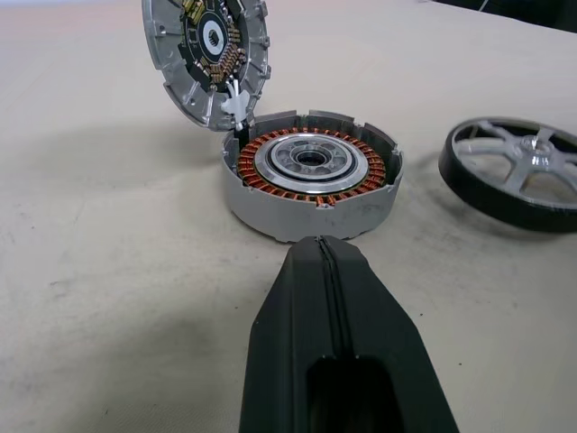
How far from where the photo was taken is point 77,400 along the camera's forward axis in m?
0.11

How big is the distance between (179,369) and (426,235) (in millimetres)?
126

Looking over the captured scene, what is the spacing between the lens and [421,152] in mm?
236

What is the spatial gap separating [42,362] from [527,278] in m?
0.20

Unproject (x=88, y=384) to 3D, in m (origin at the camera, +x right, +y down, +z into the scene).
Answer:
(-0.065, 0.054, 0.114)

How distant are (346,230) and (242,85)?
10.2 cm

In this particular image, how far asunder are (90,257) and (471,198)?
180mm

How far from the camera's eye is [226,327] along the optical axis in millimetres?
131

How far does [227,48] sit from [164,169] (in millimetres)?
77

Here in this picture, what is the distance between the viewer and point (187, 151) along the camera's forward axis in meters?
0.23

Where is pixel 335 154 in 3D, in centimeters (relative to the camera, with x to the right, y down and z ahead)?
(2.5, -3.4, 18.7)

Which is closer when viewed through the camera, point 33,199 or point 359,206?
point 359,206

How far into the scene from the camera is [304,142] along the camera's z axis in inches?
7.69

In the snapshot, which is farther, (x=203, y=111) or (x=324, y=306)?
(x=203, y=111)

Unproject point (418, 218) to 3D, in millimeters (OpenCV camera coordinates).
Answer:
(68, 0, 184)

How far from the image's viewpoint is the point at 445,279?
153mm

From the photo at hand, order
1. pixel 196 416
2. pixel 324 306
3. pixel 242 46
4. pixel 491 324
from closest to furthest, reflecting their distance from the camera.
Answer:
1. pixel 324 306
2. pixel 196 416
3. pixel 491 324
4. pixel 242 46

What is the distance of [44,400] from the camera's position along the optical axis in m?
0.11

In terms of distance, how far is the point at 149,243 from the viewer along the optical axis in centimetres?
16.2

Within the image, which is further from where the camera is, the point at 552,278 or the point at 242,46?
the point at 242,46

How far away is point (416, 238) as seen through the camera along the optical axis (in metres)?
0.17

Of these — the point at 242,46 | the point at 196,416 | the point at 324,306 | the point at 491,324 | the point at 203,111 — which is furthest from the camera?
the point at 242,46

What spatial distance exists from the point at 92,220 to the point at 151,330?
7.4cm
